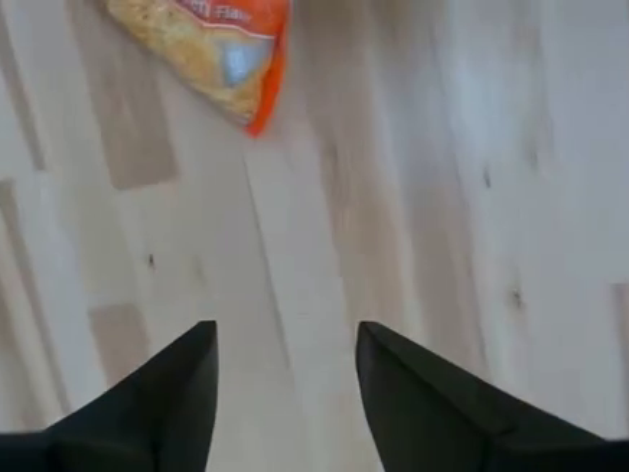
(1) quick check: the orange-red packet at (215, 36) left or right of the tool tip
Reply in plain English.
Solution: Left, judging by the image.
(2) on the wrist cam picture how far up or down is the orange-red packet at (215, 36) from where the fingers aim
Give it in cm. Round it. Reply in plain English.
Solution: 8 cm up in the wrist view.
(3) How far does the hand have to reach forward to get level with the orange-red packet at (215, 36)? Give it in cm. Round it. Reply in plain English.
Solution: It's 19 cm.
